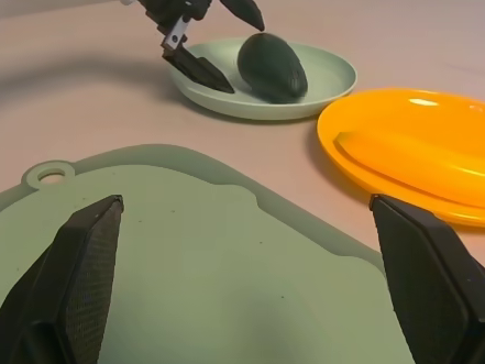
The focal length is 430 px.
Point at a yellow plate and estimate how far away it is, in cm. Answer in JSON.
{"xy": [452, 121], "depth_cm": 36.8}
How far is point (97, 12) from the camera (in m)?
0.643
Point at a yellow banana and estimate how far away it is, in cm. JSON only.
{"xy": [454, 176], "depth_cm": 28.2}
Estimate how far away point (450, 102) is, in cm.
38.1
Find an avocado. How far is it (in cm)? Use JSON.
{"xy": [268, 64], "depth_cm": 38.6}
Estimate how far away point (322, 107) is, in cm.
38.1
